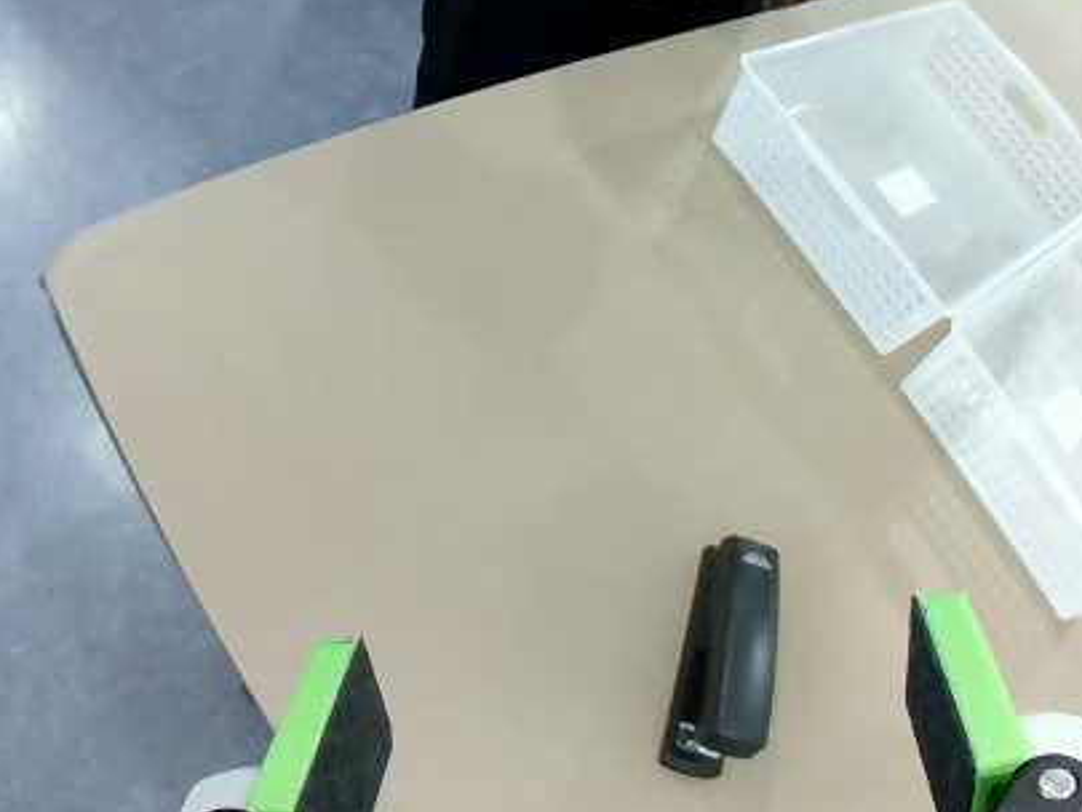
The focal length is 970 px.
real length of the black desk stapler at pixel <725, 674> - 120 millimeters
the black desk stapler at pixel <725, 674> z-depth - 427 millimeters
